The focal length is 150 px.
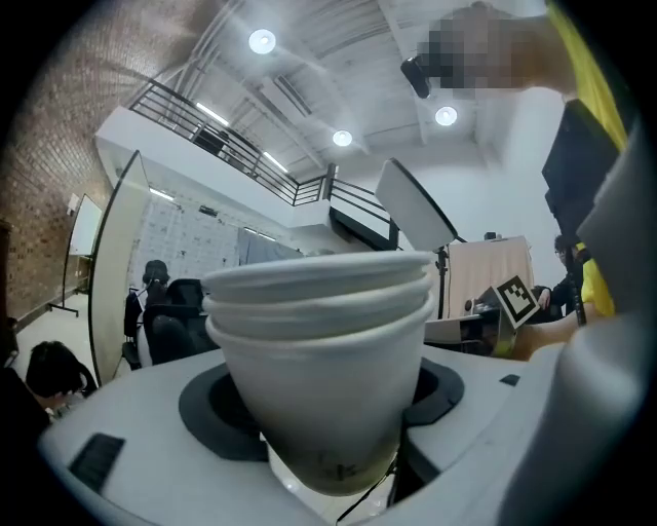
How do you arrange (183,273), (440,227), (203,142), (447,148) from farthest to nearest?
(447,148) > (203,142) > (183,273) > (440,227)

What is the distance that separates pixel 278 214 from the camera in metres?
3.212

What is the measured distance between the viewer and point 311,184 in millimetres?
3952

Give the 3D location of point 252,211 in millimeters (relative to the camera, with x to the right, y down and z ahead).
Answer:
(-1484, -1030, 2756)

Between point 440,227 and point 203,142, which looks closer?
point 440,227

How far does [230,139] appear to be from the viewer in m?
2.253

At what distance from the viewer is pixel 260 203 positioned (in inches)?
110.97

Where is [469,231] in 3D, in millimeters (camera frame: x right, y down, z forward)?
(2808, -646, 2430)

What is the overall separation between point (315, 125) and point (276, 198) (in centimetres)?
267.3

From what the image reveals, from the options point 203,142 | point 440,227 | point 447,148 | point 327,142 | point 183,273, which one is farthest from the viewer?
point 327,142

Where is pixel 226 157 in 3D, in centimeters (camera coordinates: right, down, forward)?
(-203.4, -212.5, 240.8)

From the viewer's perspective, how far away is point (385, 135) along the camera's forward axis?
3585mm

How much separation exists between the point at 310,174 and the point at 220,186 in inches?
145.60

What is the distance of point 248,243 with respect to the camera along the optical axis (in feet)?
6.734

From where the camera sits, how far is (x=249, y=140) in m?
3.860

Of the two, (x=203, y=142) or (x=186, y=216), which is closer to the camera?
(x=186, y=216)

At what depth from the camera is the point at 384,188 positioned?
2.053 feet

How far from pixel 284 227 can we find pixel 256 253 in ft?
4.700

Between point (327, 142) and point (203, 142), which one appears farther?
point (327, 142)

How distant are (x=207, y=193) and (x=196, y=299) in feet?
8.223

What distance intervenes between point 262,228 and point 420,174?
411.8cm

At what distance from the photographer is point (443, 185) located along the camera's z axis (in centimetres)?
285.9

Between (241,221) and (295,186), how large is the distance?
168.7cm
